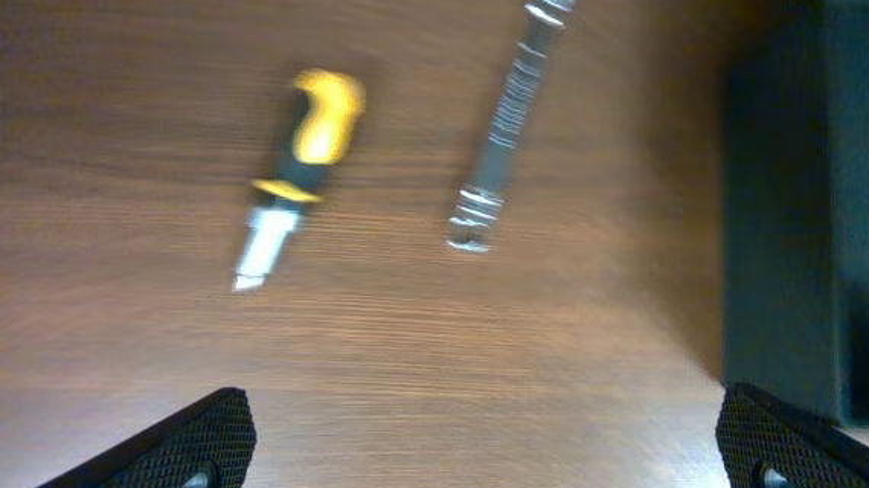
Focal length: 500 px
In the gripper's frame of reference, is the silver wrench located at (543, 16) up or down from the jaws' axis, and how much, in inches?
up 2.4 in
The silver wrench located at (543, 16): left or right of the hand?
right
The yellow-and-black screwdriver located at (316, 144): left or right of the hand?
left
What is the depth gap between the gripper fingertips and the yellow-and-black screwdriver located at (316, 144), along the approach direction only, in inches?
6.6 in
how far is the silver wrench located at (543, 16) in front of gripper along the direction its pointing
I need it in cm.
24.0 cm
